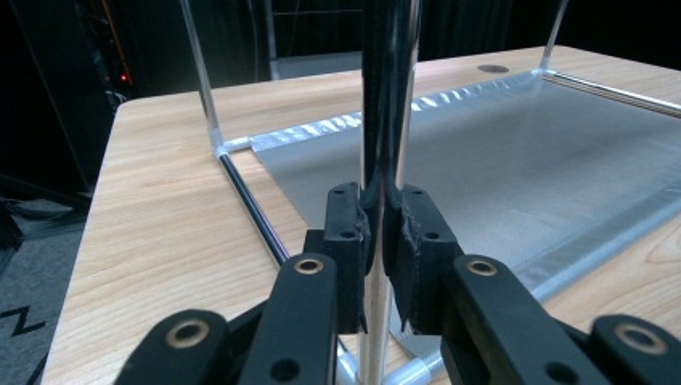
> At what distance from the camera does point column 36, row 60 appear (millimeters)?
1020 mm.
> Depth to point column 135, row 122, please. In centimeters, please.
40.0 cm.
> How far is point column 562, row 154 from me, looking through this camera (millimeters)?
327 mm.
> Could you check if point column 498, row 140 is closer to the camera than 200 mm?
No.
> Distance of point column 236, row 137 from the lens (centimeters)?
36.4 cm.
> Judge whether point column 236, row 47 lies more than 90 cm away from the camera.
Yes.
